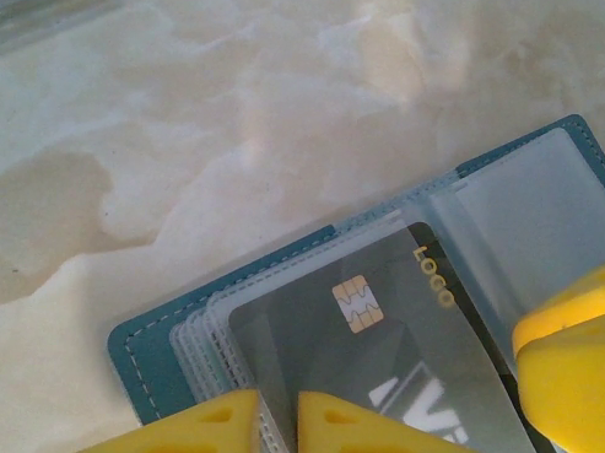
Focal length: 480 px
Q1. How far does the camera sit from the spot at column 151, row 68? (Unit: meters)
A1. about 0.116 meters

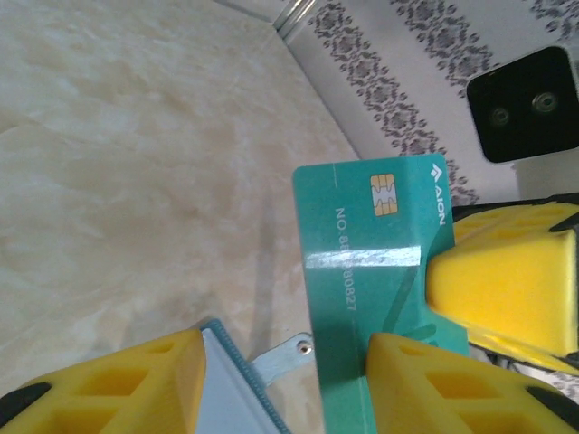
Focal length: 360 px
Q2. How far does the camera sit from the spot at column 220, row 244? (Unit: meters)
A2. about 0.303 meters

